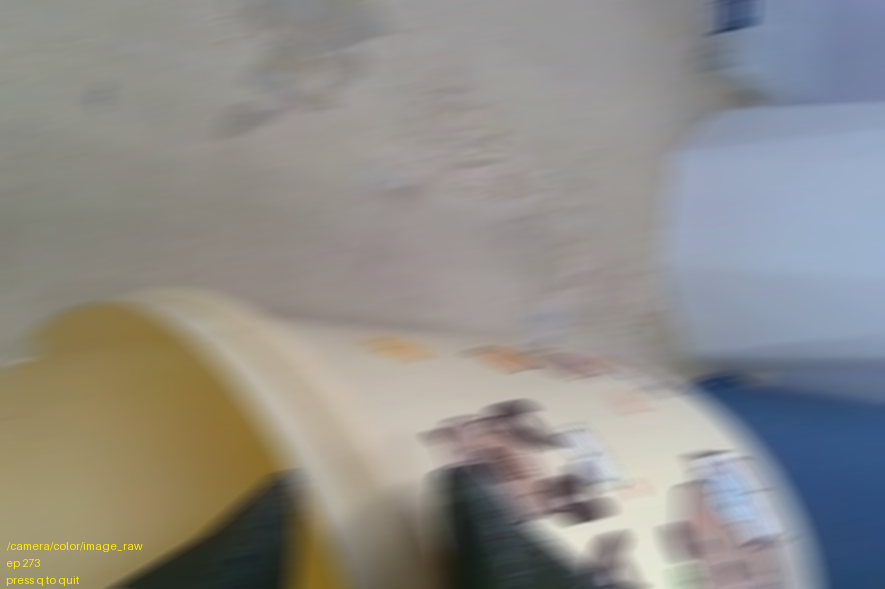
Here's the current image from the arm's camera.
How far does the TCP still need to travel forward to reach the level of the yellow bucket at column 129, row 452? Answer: Something like 6.2 cm.
